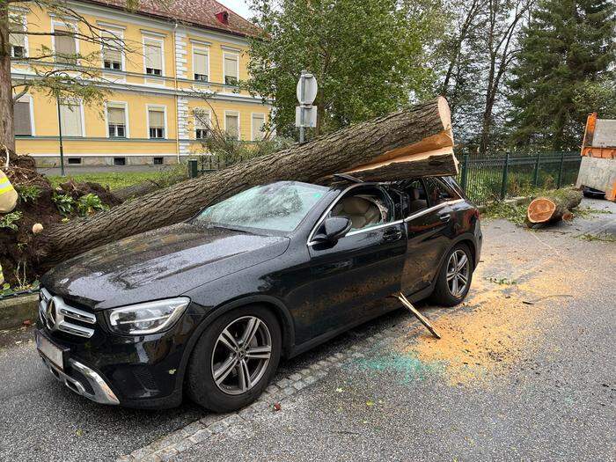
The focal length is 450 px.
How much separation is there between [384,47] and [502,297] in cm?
1055

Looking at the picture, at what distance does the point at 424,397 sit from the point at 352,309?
853mm

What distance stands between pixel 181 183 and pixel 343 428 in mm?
4034

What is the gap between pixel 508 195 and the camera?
520 inches

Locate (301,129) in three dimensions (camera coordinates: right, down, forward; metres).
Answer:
(-0.14, -2.09, 9.33)

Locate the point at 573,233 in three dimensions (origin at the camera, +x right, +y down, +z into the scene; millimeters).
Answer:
(5605, 56, 9562)

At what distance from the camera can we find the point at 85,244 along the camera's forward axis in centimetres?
522

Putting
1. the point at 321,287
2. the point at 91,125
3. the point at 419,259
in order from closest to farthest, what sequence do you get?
the point at 321,287
the point at 419,259
the point at 91,125

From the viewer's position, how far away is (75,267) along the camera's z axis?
3.09 meters

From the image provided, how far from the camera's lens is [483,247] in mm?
8172

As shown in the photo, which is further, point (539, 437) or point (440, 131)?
point (440, 131)

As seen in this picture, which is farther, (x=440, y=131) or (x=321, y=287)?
(x=440, y=131)

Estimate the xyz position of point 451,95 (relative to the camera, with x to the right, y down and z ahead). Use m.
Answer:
(10.09, -9.51, 31.75)

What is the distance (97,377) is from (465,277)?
154 inches

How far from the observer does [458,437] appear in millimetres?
2703

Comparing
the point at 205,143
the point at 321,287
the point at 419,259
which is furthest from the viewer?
the point at 205,143

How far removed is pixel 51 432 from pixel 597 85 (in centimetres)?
2516

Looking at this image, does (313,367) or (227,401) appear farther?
(313,367)

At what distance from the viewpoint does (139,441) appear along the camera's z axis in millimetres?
2604

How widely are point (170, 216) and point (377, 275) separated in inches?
108

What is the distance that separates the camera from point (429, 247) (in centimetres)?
440

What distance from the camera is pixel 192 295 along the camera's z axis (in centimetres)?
262

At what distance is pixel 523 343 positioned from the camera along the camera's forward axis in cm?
407
